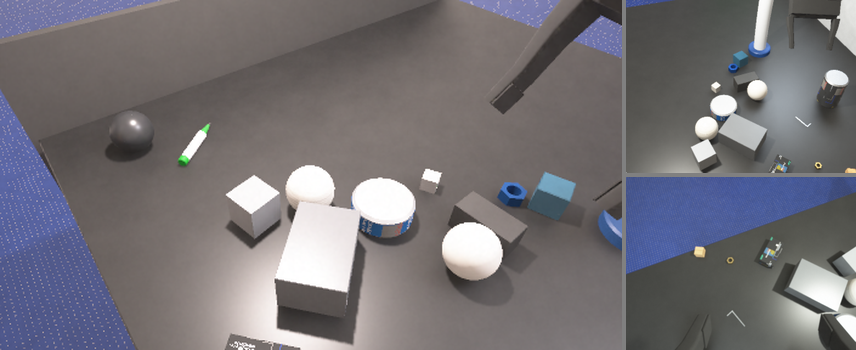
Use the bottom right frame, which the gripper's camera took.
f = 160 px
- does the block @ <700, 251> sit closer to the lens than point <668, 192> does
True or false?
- True.
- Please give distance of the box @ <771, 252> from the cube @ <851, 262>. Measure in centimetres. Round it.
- I'd say 19 cm.
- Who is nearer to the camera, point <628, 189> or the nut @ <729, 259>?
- The nut @ <729, 259> is nearer.
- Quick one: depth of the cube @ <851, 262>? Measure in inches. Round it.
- Around 15 in.
